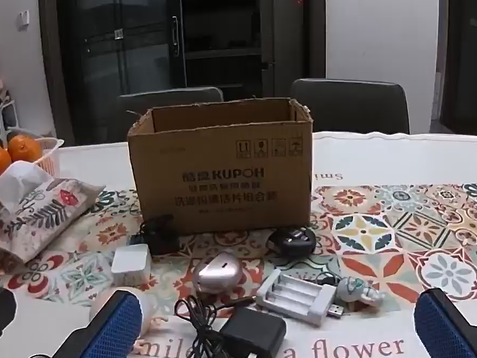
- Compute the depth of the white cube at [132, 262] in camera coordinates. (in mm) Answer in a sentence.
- In this image, the depth of the white cube at [132, 262] is roughly 356 mm.
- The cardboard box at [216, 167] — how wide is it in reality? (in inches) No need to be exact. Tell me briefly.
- Measured across, the cardboard box at [216, 167] comes to 9 in.
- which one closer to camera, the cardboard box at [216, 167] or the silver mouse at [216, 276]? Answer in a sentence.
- Between the silver mouse at [216, 276] and the cardboard box at [216, 167], the nearer to the camera turns out to be the silver mouse.
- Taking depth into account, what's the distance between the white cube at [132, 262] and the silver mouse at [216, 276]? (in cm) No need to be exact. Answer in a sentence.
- The actual distance between the white cube at [132, 262] and the silver mouse at [216, 276] is close to 11 cm.
